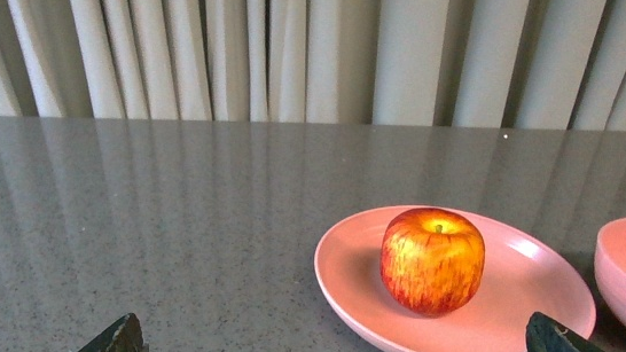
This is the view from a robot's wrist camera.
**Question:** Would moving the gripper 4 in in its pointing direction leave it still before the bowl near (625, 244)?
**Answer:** Yes.

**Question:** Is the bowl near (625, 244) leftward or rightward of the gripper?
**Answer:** Right.

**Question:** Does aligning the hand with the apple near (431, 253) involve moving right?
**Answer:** Yes.

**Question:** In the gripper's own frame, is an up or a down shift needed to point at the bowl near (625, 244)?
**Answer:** Down.

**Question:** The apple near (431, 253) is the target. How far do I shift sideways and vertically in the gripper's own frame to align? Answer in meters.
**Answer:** 0.084 m to the right / 0.093 m down.

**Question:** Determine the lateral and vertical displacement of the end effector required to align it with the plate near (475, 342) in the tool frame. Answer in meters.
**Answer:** 0.119 m to the right / 0.153 m down.

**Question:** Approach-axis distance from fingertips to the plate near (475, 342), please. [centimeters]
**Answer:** 14.7 cm.

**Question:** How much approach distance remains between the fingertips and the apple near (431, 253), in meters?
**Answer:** 0.164 m.

